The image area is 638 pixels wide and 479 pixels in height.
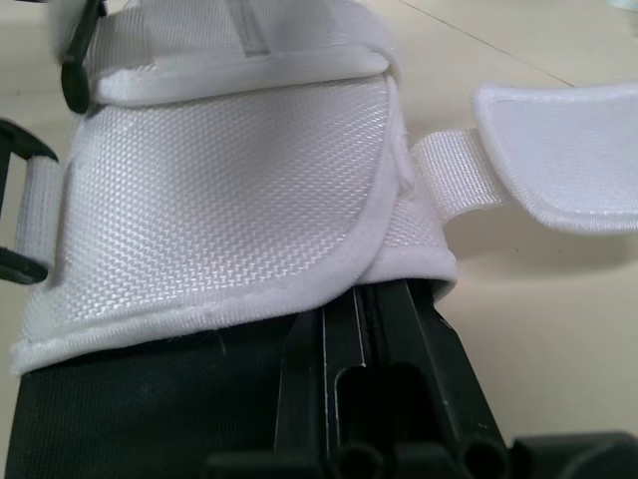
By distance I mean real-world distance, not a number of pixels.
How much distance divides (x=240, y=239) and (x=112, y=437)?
43mm

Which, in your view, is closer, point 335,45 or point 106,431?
point 106,431

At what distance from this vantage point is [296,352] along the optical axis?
0.064 m

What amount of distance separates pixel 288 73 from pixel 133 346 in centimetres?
7.0

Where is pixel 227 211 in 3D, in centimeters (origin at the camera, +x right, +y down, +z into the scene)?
(-1.8, -0.6, 7.6)

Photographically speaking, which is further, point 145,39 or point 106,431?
point 145,39

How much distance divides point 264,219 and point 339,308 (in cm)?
2.2

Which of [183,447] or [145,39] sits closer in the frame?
[183,447]

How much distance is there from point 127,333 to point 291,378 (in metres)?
0.033

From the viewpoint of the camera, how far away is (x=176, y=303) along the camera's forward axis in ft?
0.227

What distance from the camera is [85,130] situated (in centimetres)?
9.5

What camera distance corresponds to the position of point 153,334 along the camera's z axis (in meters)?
0.072

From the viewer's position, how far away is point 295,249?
7.0 cm

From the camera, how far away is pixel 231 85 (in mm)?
93

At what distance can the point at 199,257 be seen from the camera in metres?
0.072

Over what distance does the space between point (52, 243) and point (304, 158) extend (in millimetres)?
56

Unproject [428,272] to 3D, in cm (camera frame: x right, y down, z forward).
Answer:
(2.0, 0.6, 7.3)

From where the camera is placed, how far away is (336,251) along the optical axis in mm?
69

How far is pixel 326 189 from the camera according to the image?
79 millimetres

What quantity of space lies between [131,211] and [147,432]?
0.043m

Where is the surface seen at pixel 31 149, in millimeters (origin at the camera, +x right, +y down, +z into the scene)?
(-64, -20, 86)
